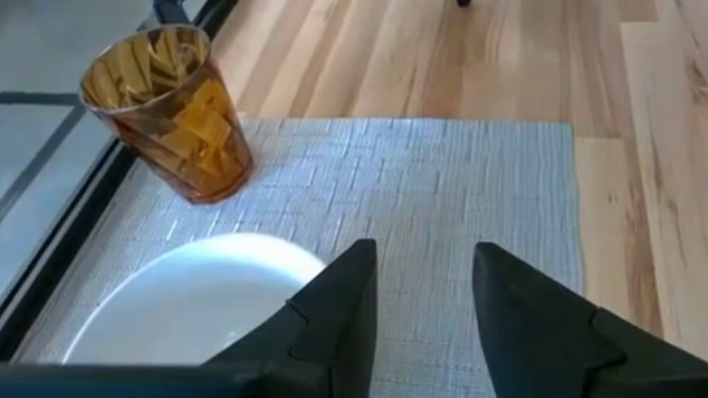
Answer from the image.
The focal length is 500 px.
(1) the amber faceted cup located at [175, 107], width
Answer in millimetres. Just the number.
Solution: 79
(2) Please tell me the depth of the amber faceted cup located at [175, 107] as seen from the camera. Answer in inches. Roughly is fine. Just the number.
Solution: 13
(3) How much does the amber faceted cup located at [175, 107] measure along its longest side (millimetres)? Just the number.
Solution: 130
